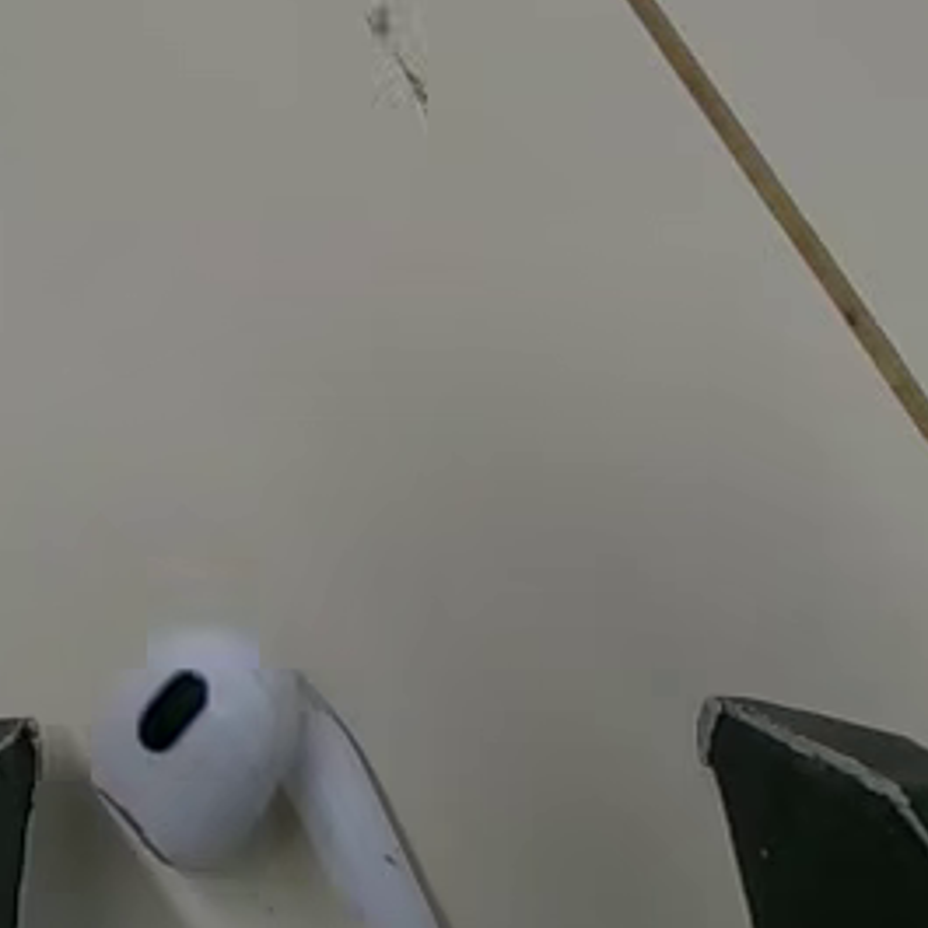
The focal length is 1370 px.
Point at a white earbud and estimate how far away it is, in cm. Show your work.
Pixel: (201, 733)
Edge pixels: (115, 690), (430, 900)
Apparent span = √((430 - 115)² + (900 - 690)²) = 379 px
Real span ≈ 2.8 cm
Distance = focal length × real span / apparent span = 1370 × 2.8 / 379 = 10.1 cm
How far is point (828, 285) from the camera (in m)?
0.128
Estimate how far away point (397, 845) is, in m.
0.103
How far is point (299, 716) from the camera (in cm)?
10.3
